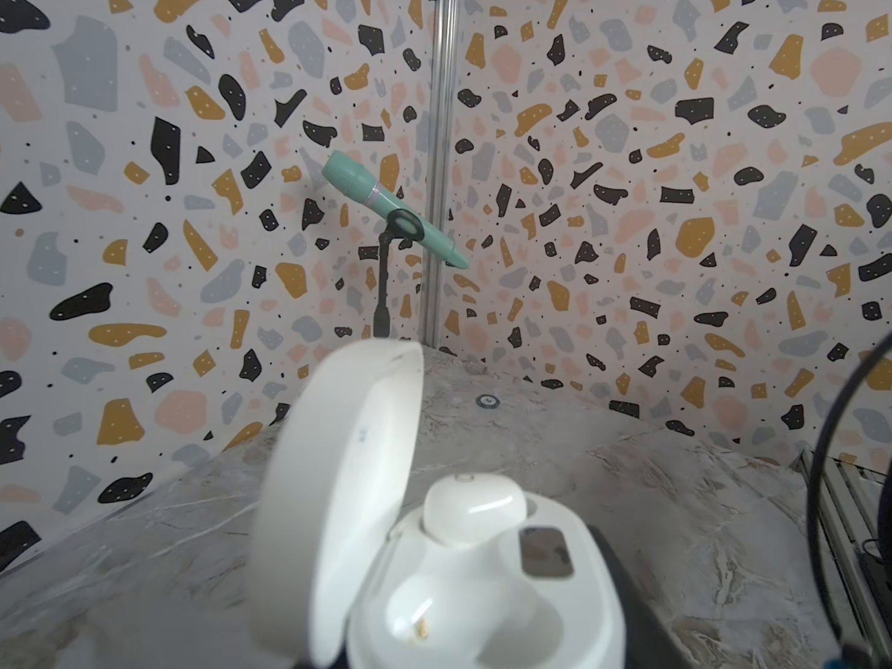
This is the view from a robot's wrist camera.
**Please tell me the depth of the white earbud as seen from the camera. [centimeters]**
approximately 8.2 centimetres

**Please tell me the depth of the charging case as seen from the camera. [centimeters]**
approximately 6.6 centimetres

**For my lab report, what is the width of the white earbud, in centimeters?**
approximately 1.4 centimetres

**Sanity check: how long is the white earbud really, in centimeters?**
approximately 2.1 centimetres

